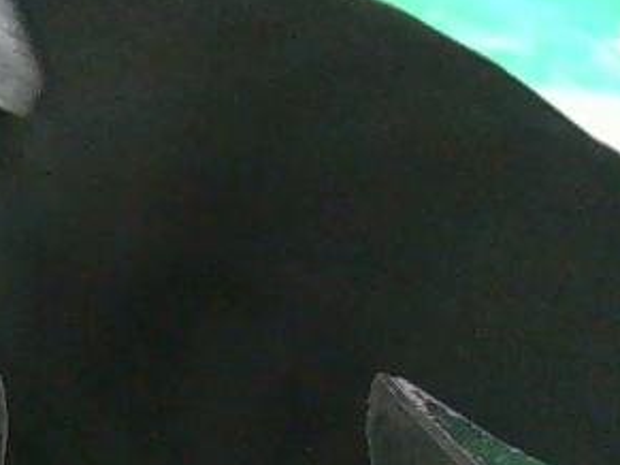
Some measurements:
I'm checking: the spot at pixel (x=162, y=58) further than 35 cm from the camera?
no
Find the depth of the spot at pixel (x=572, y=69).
about 34 cm
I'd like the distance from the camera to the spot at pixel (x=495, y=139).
about 24 cm
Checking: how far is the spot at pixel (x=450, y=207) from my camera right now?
about 24 cm
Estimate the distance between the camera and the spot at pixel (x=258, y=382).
about 22 cm
